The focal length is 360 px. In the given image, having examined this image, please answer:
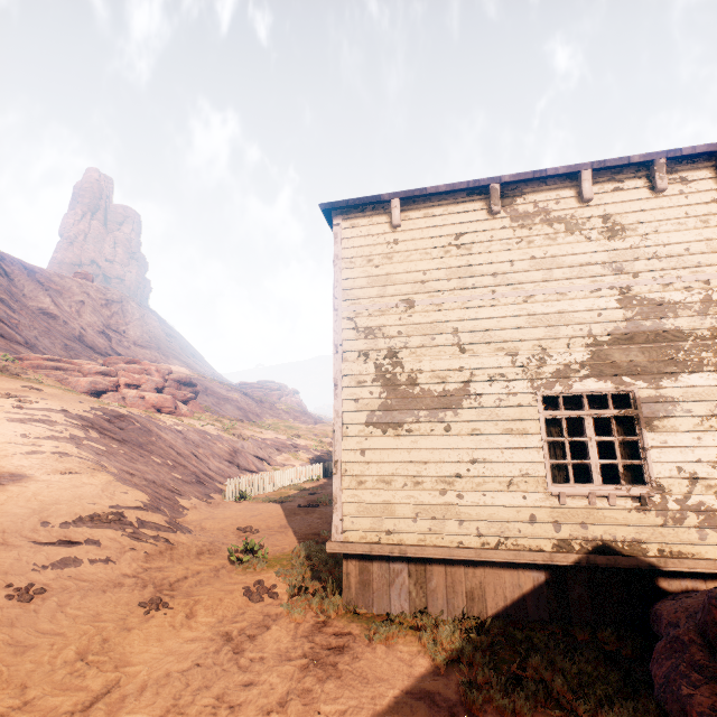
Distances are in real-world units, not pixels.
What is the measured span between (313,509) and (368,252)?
1080 cm

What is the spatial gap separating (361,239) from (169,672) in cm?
699

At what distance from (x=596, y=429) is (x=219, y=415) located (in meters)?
33.3

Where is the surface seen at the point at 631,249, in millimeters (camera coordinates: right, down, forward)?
(4450, -1782, 5848)

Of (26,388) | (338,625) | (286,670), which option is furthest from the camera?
(26,388)

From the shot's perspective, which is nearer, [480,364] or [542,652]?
[542,652]

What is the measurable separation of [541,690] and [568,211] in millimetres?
6711

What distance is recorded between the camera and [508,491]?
548 cm

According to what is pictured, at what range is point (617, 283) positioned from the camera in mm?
5762

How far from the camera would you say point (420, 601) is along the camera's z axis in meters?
5.53

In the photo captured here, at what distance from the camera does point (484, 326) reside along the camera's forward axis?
6078 millimetres

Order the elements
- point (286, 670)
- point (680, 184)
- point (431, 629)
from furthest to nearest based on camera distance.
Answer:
1. point (680, 184)
2. point (431, 629)
3. point (286, 670)

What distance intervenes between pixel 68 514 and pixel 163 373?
2861 centimetres

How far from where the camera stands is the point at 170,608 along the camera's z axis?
586cm

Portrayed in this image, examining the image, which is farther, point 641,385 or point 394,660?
point 641,385

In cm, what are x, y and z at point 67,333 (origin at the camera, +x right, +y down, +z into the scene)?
(-3548, -308, 4375)

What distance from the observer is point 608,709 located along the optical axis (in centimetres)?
357

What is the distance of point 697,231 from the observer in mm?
5688

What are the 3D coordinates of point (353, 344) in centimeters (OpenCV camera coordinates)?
(-9, -25, 652)

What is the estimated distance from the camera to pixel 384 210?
22.8 ft

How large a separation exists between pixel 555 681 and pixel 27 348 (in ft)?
128

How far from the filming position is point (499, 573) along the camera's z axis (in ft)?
17.7

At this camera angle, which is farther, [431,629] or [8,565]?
[8,565]
